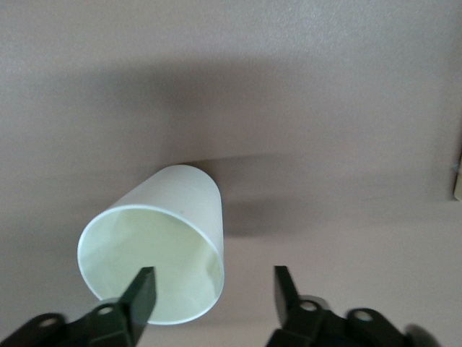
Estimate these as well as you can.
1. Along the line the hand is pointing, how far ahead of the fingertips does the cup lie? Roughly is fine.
5 cm
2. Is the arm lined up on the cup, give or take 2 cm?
no
